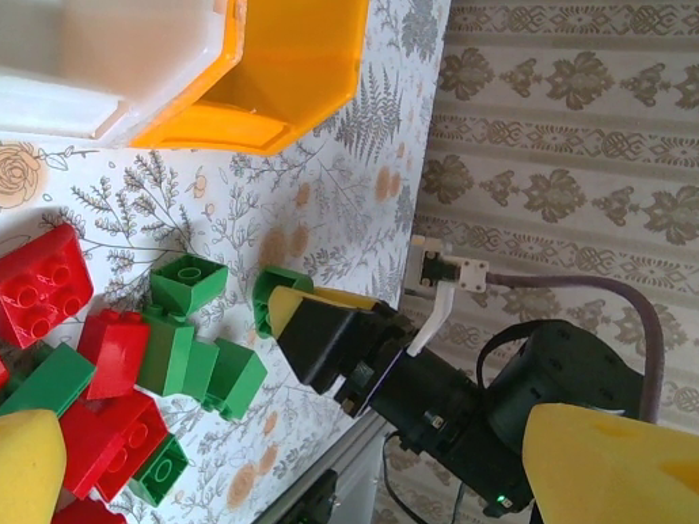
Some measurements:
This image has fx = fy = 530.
2 cm wide hole, the green lego near x=189, y=283 pass or not
Answer:
No
Is it the orange-yellow container near x=295, y=76 or the white container near x=2, y=25 that's farther from the camera? Use a full sentence.
Answer:
From the camera's viewpoint, the farther of the orange-yellow container near x=295, y=76 and the white container near x=2, y=25 is the orange-yellow container.
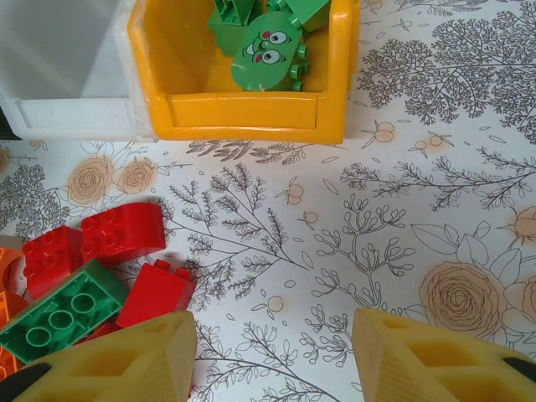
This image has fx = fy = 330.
2 cm wide hole, the red lego near x=123, y=234 pass or not
Answer:
No
